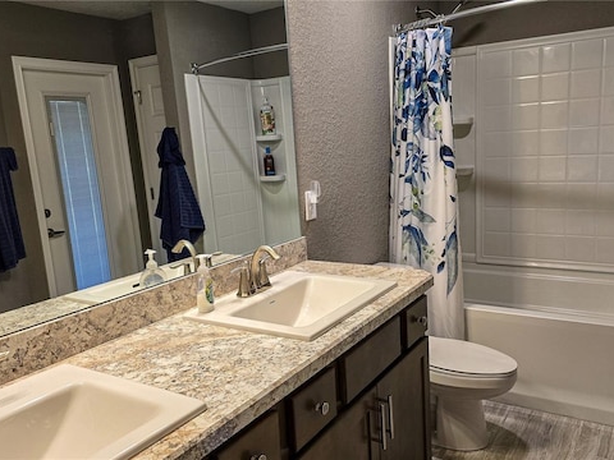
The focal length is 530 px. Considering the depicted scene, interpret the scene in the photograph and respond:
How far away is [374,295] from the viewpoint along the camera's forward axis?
159cm

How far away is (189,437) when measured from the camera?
90cm

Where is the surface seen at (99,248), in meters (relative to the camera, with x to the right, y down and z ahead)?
(-0.55, 0.05, 1.42)

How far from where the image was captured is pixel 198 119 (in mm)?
1744

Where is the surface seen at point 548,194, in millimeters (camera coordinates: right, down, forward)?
(1496, -218, 3278)

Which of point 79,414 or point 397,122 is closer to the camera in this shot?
point 79,414

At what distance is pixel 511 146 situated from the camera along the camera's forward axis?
3341 millimetres

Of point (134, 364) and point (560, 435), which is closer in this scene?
point (134, 364)

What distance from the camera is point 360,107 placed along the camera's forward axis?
258 centimetres

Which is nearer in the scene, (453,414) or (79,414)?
(79,414)

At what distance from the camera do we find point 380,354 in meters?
1.54

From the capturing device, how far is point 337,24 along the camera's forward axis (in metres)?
2.37

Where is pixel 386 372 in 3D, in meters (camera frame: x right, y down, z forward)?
(0.24, 0.43, 1.59)

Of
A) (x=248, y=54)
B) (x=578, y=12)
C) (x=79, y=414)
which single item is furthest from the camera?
(x=578, y=12)

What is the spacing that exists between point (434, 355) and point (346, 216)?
741mm

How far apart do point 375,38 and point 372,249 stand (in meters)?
1.07

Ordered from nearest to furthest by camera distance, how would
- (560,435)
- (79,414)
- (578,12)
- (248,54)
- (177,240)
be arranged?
(79,414) → (177,240) → (248,54) → (560,435) → (578,12)

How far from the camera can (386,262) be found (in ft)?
9.42

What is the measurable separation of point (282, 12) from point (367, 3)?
0.72 m

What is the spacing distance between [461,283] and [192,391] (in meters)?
1.87

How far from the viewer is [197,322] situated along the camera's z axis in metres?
1.48

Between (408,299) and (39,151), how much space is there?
1.12m

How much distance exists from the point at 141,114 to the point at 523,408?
7.30 ft
